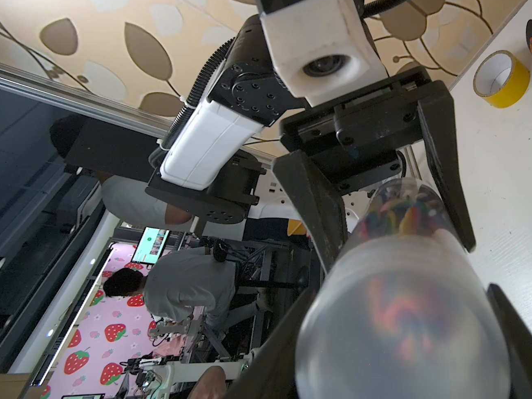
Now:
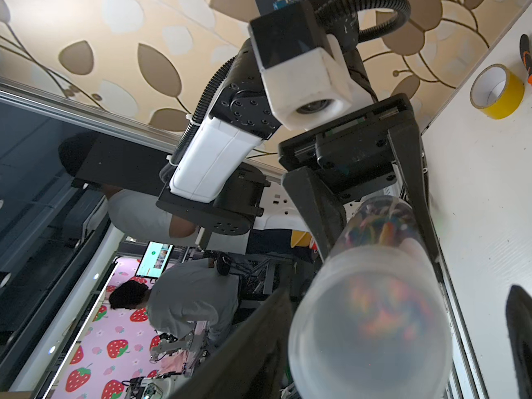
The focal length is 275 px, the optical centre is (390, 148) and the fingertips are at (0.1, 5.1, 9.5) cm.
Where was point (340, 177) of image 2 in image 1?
[342, 163]
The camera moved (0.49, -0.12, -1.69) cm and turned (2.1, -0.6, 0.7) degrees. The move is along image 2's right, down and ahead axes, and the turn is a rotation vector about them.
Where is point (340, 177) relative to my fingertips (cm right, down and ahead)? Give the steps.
Same point in image 1: (342, 163)
Lens distortion: small
Corrected for the turn = (342, 163) rotated by (-2.1, 0.6, -0.7) degrees = (345, 174)
Parallax in x = 345 - 340 = 5 px, too small to triangulate
Depth ≈ 20.1 cm
Right of the camera = (x - centre x) · depth / focal length = (340 - 390) · 20.1 / 275 = -3.7 cm
Down from the camera = (y - centre y) · depth / focal length = (177 - 148) · 20.1 / 275 = 2.1 cm
Offset = (right, down, depth) - fingertips = (-3.7, 2.1, 20.1) - (0.1, 5.1, 9.5) = (-3.8, -3.0, 10.6) cm
Is that point where the fingertips would close? no
